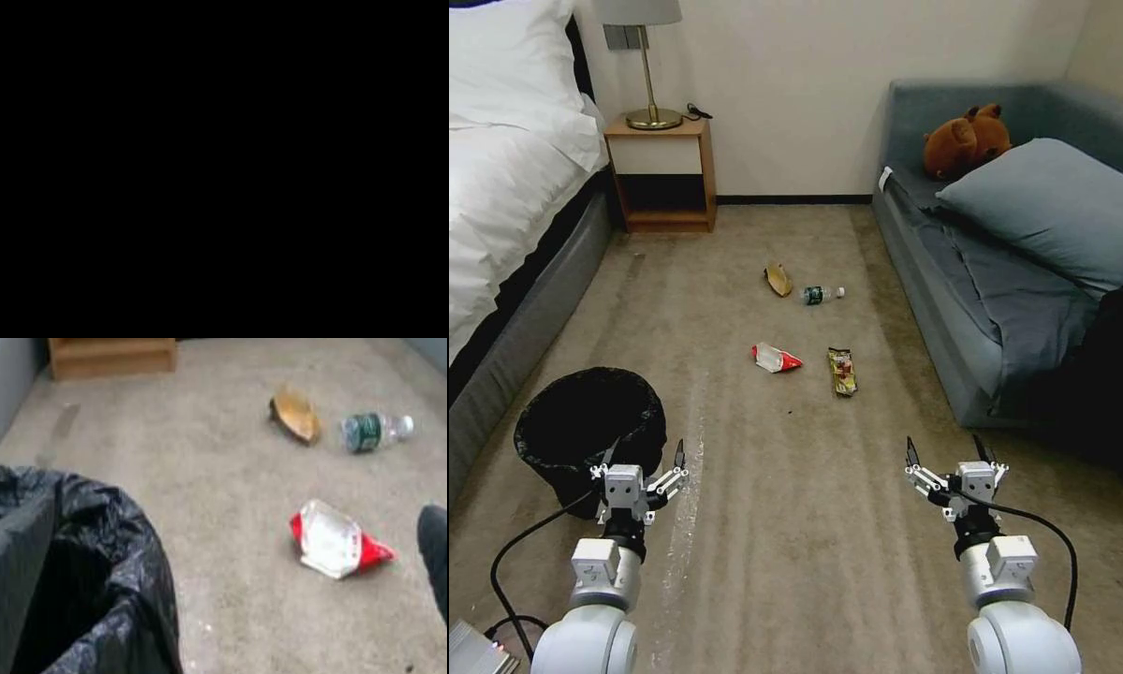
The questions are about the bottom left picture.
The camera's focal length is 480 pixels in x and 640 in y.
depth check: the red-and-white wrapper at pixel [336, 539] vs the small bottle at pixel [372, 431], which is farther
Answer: small bottle
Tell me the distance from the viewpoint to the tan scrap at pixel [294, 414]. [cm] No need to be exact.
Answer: 115
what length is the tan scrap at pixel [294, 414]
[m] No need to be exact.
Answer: 0.15
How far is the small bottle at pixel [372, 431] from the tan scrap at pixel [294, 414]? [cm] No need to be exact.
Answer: 19
